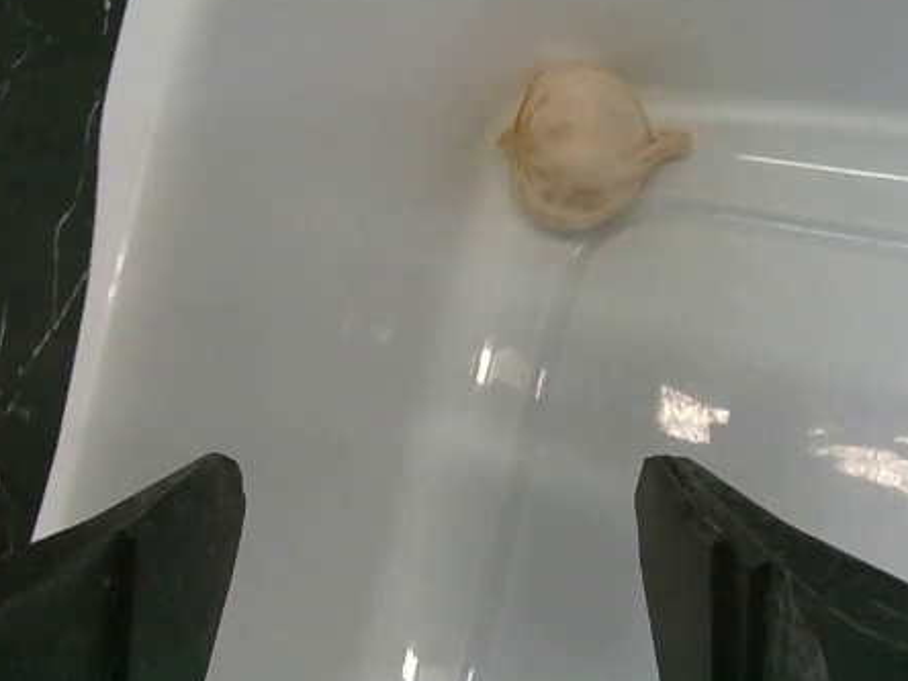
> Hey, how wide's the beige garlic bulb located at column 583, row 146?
About 4.4 centimetres, judging by the image.
